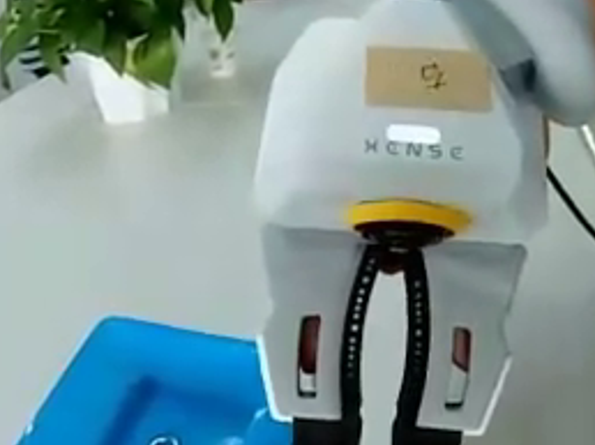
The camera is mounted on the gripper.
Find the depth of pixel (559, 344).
10.8 in

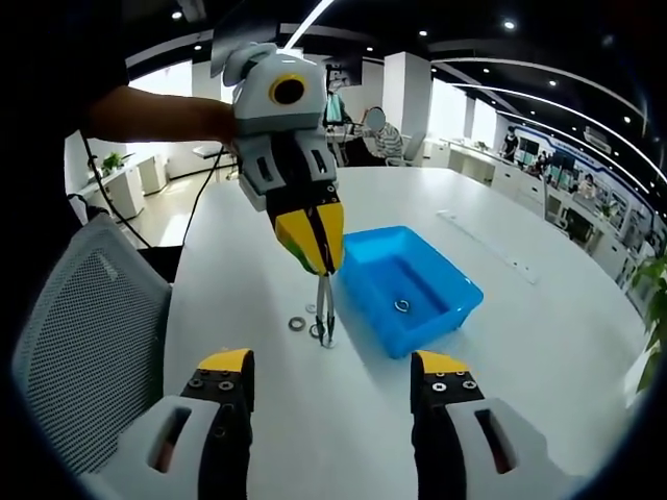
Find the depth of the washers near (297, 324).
9.2 in

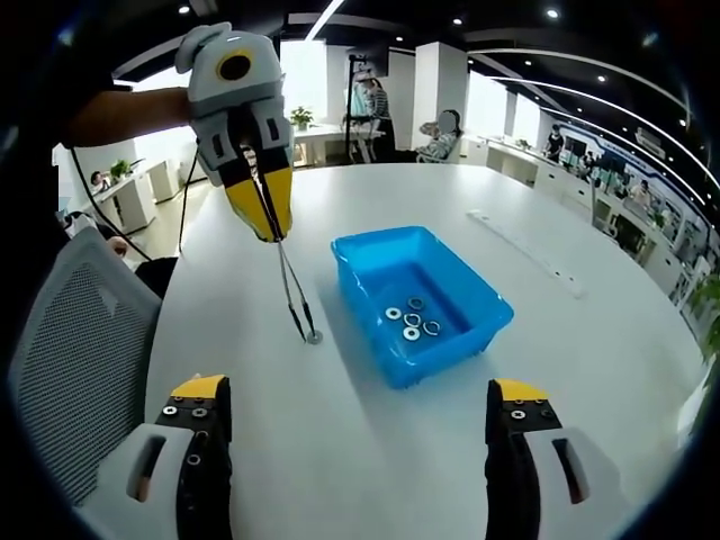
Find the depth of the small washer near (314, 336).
8.6 in

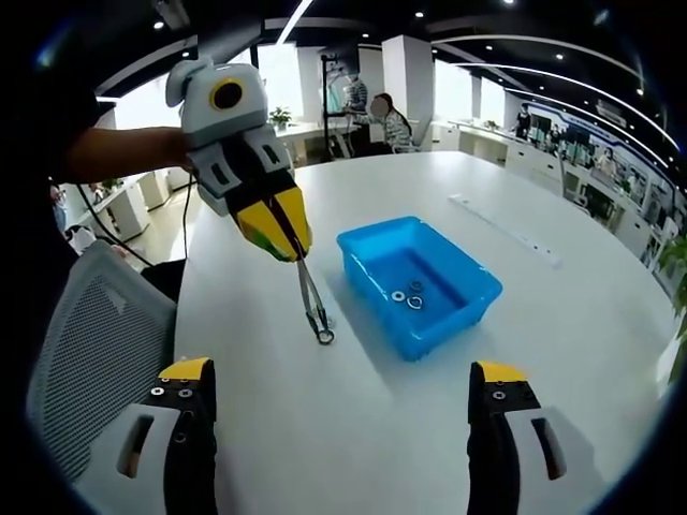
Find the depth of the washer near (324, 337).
8.7 in

